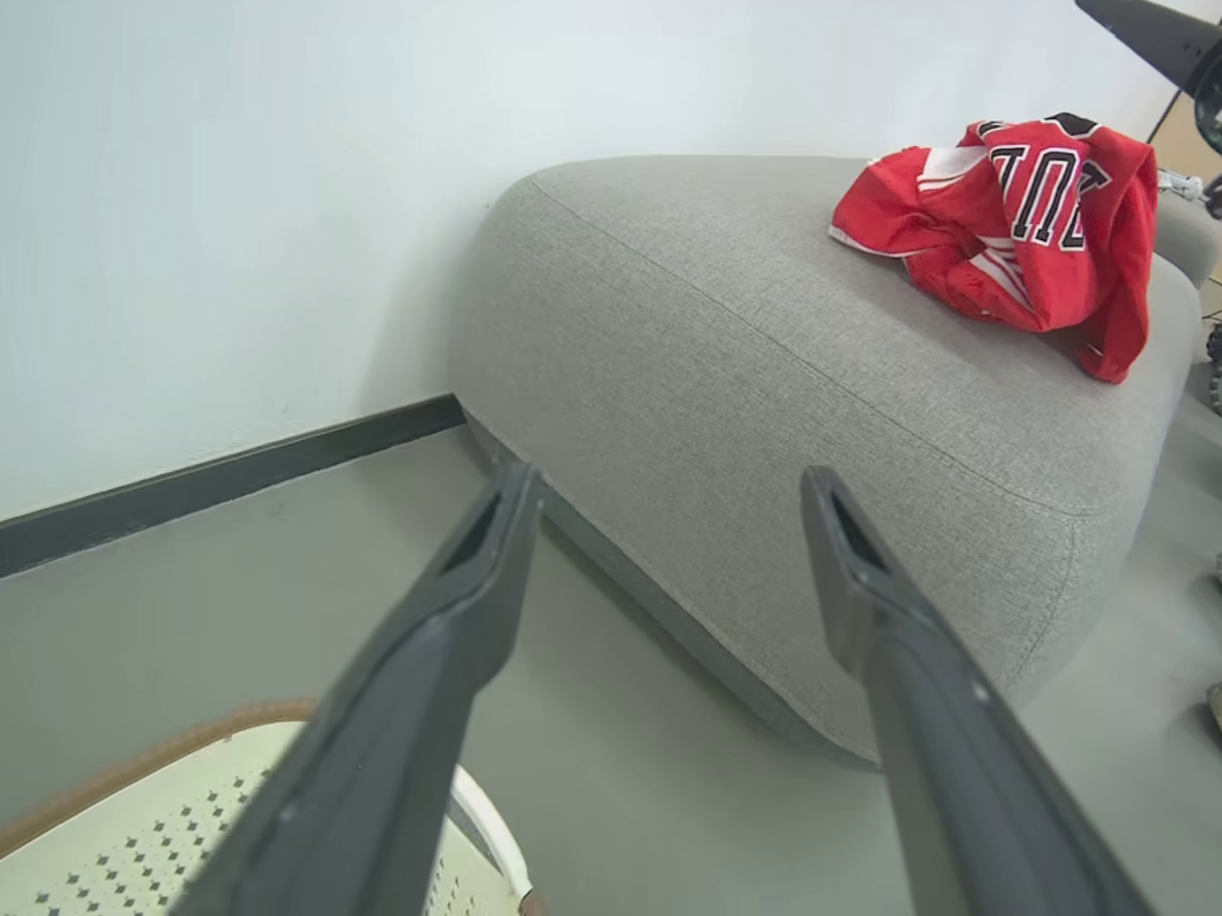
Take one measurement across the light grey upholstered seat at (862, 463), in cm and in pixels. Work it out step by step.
True size ≈ 52.8 cm
Endpoints: (449, 331), (1130, 549)
Apparent size = √((1130 − 449)² + (549 − 331)²) = 715 px
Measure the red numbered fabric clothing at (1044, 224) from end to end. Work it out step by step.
True size ≈ 19.0 cm
Endpoints: (895, 153), (1149, 275)
Apparent size = √((1149 − 895)² + (275 − 153)²) = 282 px
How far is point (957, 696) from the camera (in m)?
0.071
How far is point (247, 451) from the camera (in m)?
0.565
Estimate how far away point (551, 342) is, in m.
0.495
